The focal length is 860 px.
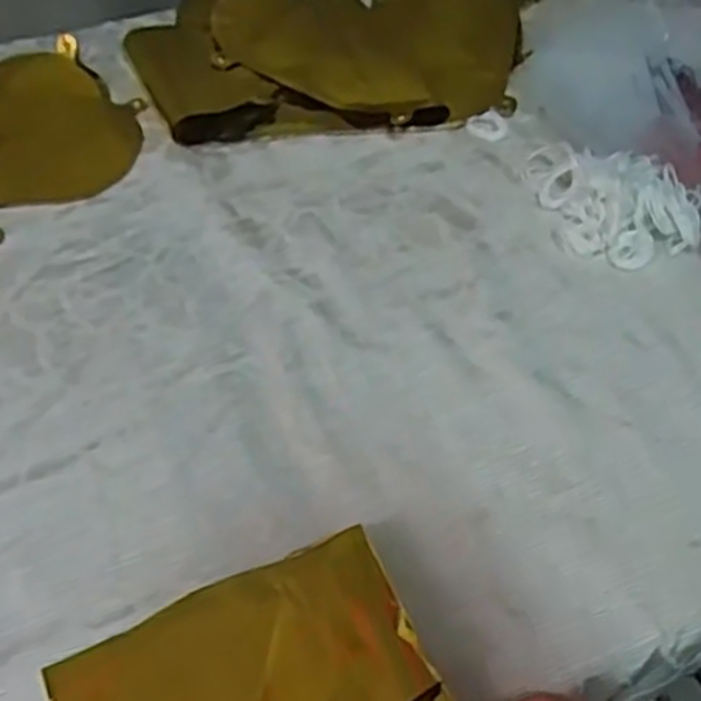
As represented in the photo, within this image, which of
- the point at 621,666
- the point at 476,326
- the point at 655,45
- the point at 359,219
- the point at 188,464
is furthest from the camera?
the point at 655,45

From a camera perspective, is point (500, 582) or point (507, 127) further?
point (507, 127)

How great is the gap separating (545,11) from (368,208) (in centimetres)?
24.8

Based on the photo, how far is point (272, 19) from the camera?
685 mm

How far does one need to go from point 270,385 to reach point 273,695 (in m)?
0.178

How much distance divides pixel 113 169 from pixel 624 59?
370 millimetres

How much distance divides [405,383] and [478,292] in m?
0.080

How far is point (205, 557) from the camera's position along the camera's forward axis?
0.406 metres

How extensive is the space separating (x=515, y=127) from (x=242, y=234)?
0.671ft

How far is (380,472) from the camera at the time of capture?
427 mm

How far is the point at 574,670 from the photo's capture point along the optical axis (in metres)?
0.349

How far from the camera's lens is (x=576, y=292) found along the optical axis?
49.9cm

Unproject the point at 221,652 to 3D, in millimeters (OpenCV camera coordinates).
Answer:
(-50, 122, 353)

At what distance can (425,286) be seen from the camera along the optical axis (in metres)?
0.515

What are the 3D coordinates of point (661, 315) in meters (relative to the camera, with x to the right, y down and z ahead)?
(0.182, -0.020, 0.479)

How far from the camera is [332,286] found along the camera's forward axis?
0.522m

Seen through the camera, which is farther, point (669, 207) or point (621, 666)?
point (669, 207)

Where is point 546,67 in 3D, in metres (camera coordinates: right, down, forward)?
(0.147, -0.209, 0.628)

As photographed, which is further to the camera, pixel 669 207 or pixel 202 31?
pixel 202 31

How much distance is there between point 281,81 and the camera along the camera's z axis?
0.637 meters

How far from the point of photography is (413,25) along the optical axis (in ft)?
2.249

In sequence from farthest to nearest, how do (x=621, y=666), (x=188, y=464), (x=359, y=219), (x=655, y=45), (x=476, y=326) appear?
1. (x=655, y=45)
2. (x=359, y=219)
3. (x=476, y=326)
4. (x=188, y=464)
5. (x=621, y=666)

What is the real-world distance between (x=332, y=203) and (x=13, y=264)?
191 mm
